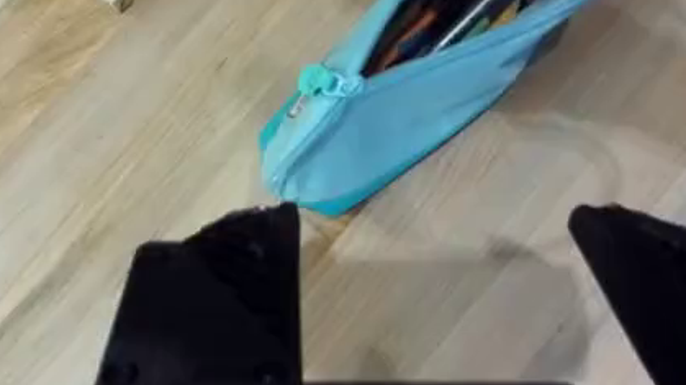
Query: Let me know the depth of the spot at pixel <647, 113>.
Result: 397 mm
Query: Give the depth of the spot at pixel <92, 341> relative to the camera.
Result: 389 mm
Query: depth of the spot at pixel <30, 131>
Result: 421 mm
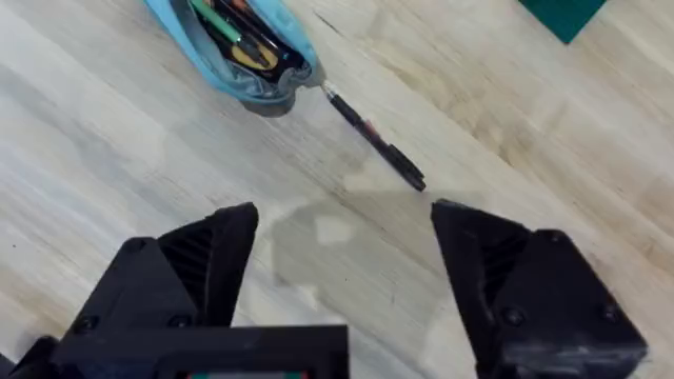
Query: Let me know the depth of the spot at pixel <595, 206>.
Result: 395 mm
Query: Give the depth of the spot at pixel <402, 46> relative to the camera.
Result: 388 mm
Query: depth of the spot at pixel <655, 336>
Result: 396 mm
